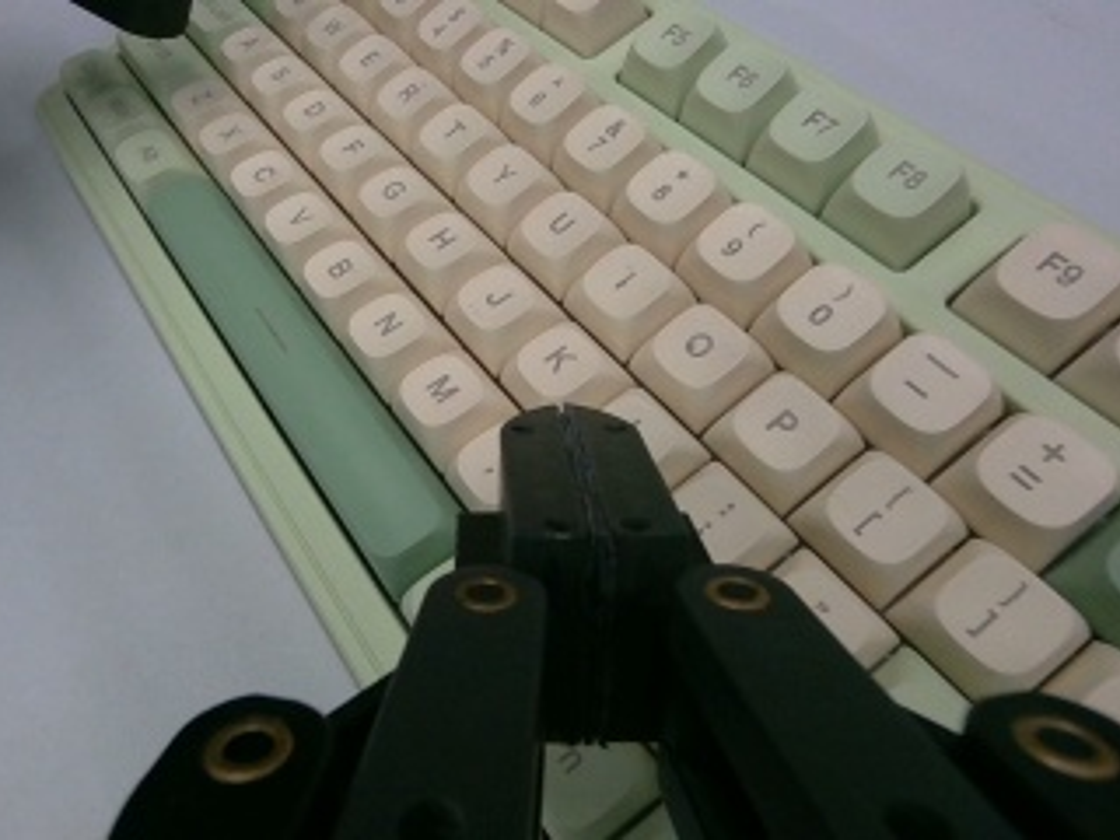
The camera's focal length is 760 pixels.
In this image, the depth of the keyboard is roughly 6.3 inches.
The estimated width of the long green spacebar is 0.7 inches.
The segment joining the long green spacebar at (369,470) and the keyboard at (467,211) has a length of 2.4 inches.
